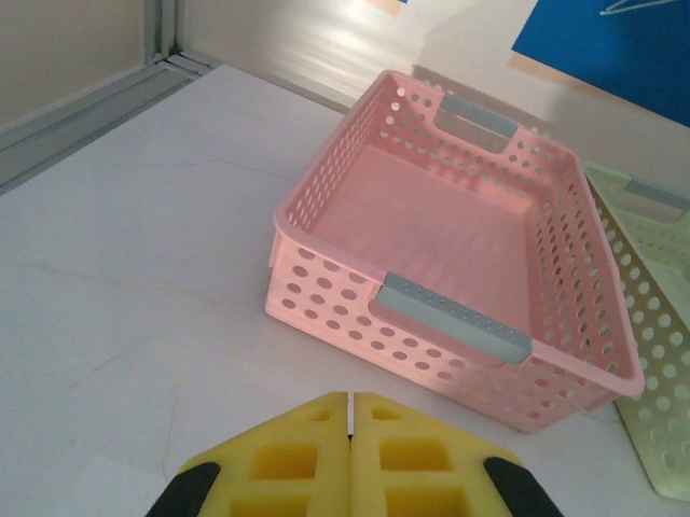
Q1. Can you tell whether the pink basket at (x=442, y=252) is broader than 0.1 meters? Return a boolean.
A1. true

Q2. how far the green basket at (x=645, y=268) from the pink basket at (x=442, y=252)
A2. Around 0.148 meters, point to point.

